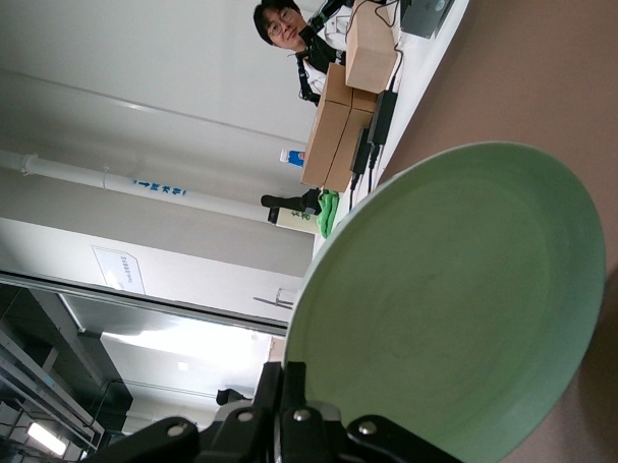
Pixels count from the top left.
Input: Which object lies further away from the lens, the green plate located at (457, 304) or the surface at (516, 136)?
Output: The surface at (516, 136) is the farther one.
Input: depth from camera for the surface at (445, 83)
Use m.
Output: About 0.528 metres from the camera.
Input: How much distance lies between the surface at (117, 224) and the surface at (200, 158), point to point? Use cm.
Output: About 78.0 centimetres.
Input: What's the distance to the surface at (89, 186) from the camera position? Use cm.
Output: About 301.4 centimetres from the camera.
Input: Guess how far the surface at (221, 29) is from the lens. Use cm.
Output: The camera is 240.9 centimetres from the surface at (221, 29).
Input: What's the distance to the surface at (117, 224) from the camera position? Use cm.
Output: Close to 289.0 centimetres.
